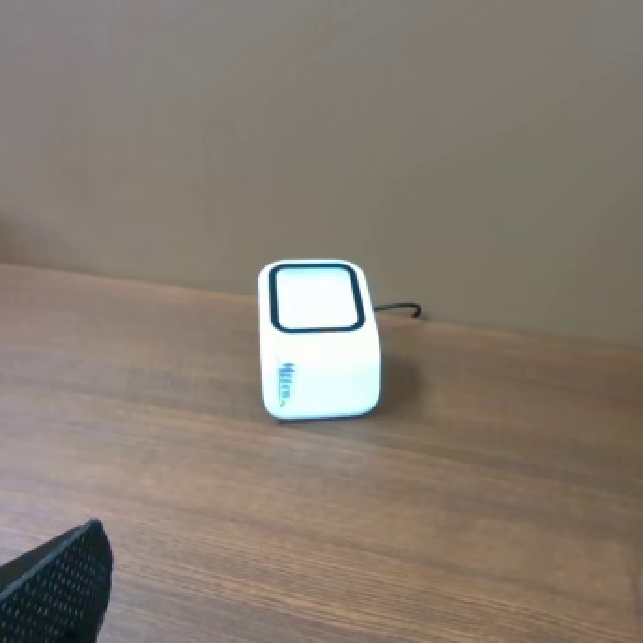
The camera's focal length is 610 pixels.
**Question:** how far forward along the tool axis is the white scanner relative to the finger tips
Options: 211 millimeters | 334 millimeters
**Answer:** 334 millimeters

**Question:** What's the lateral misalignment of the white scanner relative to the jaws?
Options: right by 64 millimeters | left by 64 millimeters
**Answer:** left by 64 millimeters

